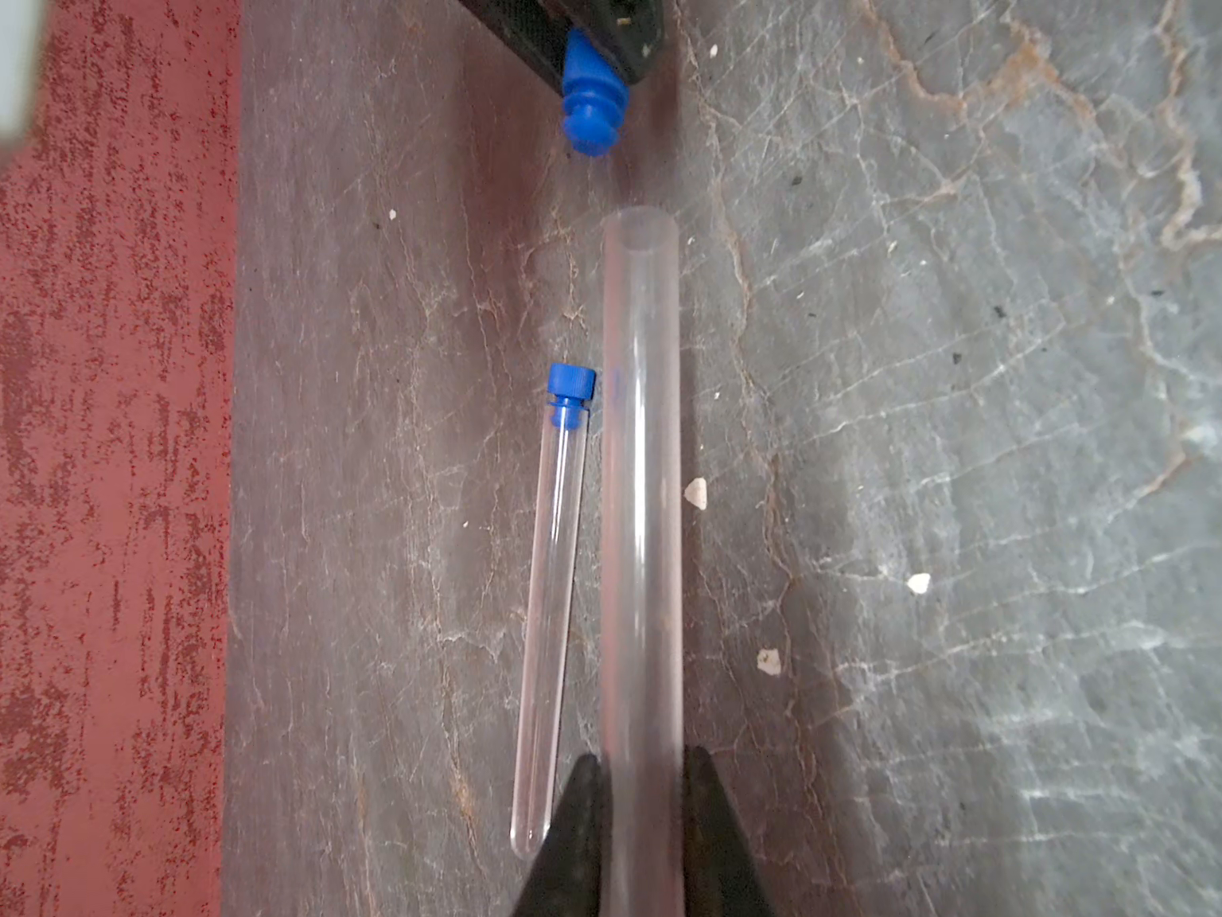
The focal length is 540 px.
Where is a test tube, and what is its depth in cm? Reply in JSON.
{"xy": [570, 383], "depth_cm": 18.2}
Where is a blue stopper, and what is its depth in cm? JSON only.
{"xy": [592, 84], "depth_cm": 11.9}
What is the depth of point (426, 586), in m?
0.256
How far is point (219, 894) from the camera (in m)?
0.443
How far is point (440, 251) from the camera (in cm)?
25.9
